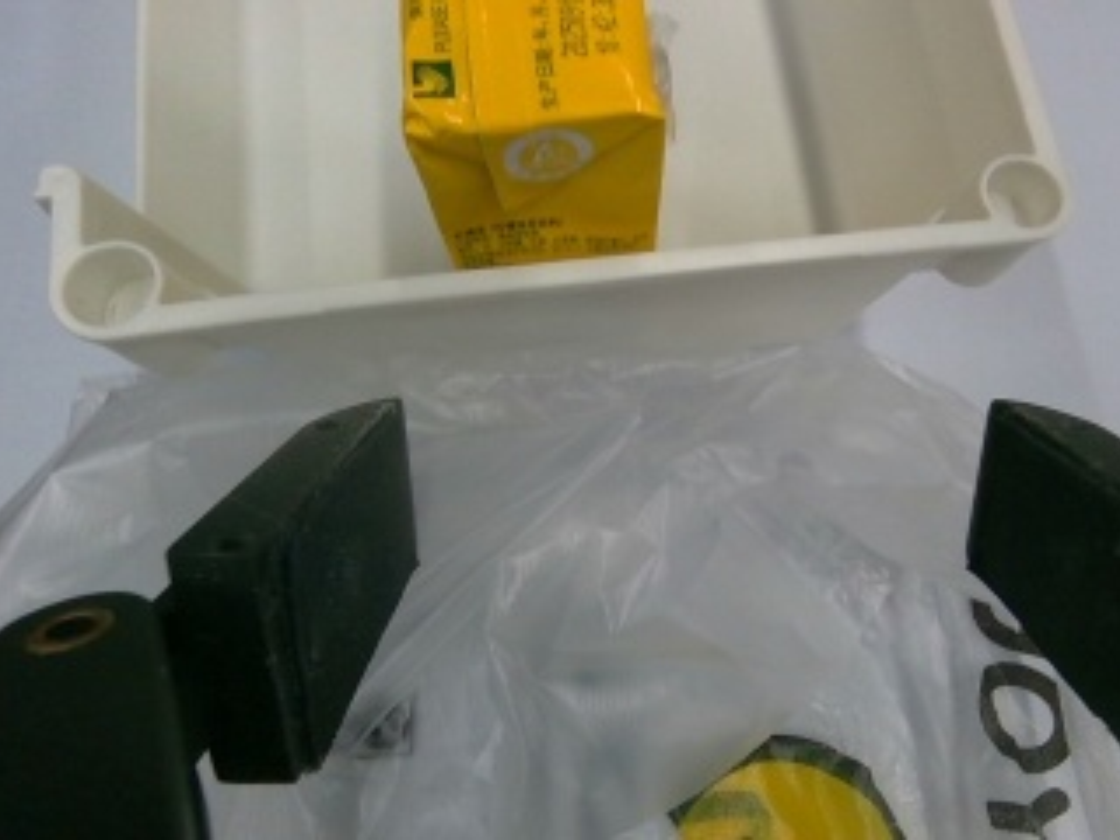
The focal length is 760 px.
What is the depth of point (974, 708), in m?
0.195
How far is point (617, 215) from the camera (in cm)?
14.0
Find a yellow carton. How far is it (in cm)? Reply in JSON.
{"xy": [533, 120], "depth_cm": 11.4}
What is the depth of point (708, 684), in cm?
19.0
